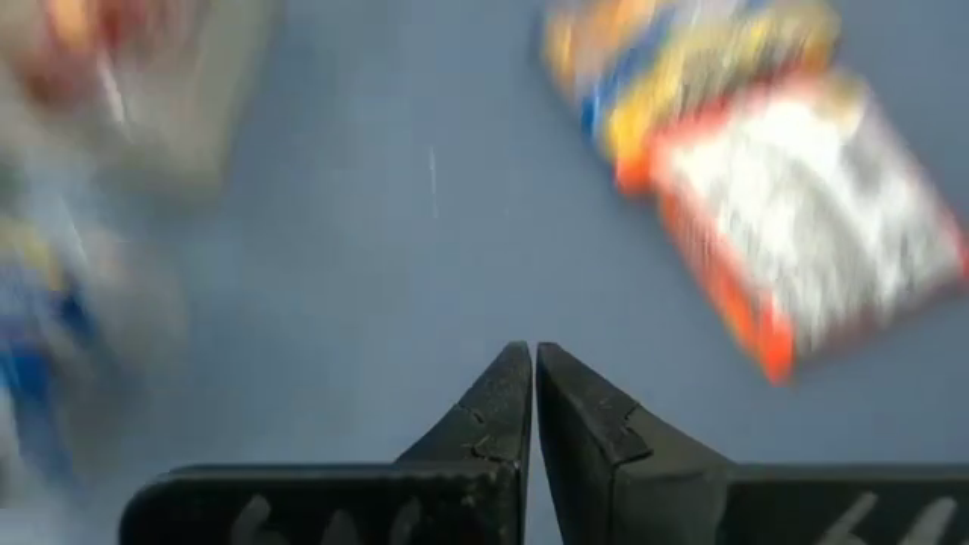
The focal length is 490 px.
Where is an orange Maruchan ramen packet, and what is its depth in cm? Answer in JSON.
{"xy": [809, 221], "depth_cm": 22.3}
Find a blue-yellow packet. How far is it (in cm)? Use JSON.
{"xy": [647, 58], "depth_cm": 26.8}
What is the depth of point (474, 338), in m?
0.27
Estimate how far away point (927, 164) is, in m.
0.26
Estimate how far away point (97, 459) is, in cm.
28.1
